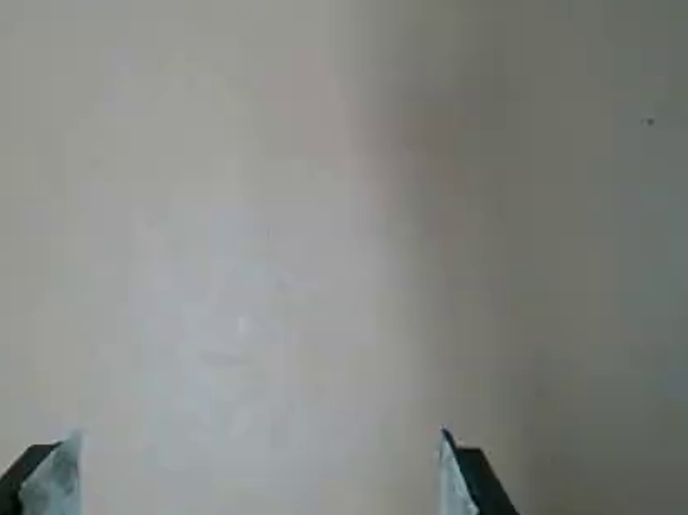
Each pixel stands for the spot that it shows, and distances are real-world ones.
Distance (pixel [460, 252], pixel [311, 153]) = 140 millimetres.
pixel [334, 88] distance to camera = 498 millimetres.
distance pixel [463, 363] to pixel [574, 91] = 226 millimetres.
